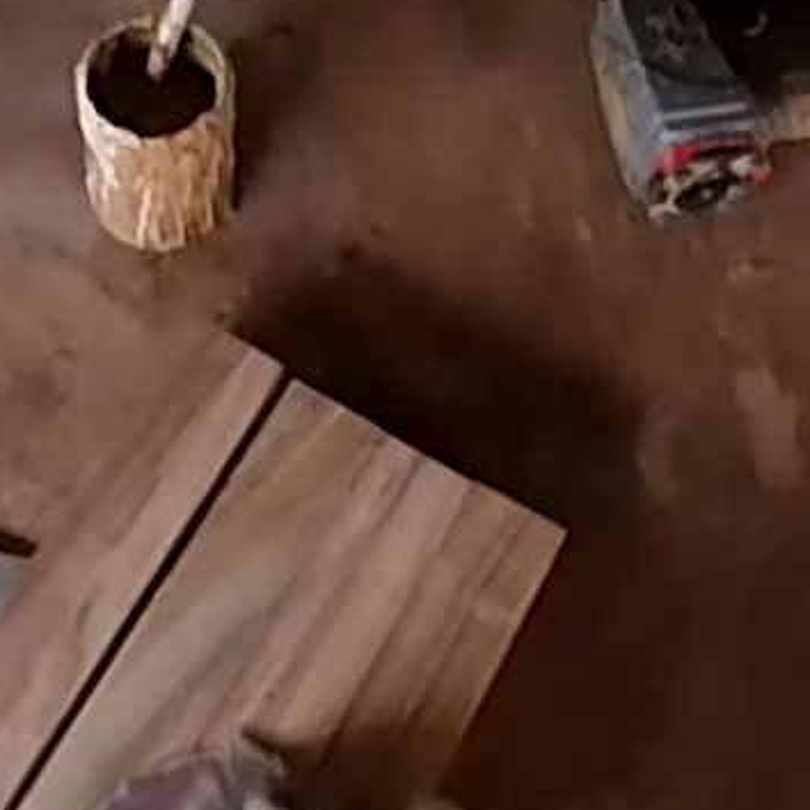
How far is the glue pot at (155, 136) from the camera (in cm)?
64.2
